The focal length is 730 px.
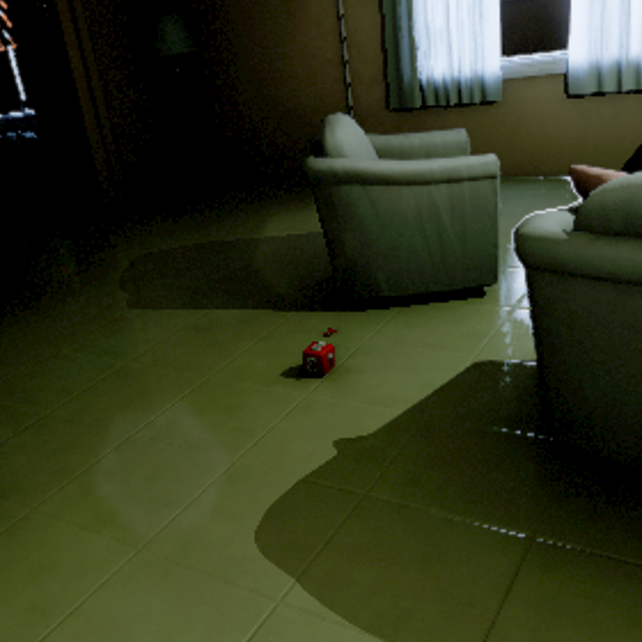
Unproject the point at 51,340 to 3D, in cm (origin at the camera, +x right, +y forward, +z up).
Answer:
(-145, 379, -11)

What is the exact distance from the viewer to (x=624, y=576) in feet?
6.14

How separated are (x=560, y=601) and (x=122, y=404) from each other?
1880 mm

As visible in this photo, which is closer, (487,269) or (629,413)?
(629,413)

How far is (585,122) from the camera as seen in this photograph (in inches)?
209

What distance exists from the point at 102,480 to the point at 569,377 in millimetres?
1559

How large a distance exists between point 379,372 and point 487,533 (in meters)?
1.05

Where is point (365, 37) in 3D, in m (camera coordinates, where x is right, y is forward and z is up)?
(0.31, 5.80, 2.16)

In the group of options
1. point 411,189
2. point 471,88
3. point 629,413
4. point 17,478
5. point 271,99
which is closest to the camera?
point 629,413

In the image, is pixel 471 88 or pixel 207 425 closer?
pixel 207 425

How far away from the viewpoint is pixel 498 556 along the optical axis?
198 cm

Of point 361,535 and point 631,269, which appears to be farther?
point 361,535

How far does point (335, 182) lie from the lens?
3.33 metres

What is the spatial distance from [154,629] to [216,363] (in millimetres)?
1569

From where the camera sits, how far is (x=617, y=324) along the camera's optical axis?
197cm

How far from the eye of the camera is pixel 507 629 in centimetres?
175

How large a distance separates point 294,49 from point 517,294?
3.48 m

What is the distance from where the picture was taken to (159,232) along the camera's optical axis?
18.3 ft

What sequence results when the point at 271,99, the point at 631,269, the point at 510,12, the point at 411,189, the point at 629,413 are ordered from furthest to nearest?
the point at 510,12, the point at 271,99, the point at 411,189, the point at 629,413, the point at 631,269

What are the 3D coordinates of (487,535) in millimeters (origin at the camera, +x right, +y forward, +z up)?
(444, 2055, -594)

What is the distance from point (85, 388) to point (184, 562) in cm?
138

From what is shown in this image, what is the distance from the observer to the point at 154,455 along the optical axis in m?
2.61

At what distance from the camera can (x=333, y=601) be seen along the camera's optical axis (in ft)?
6.14
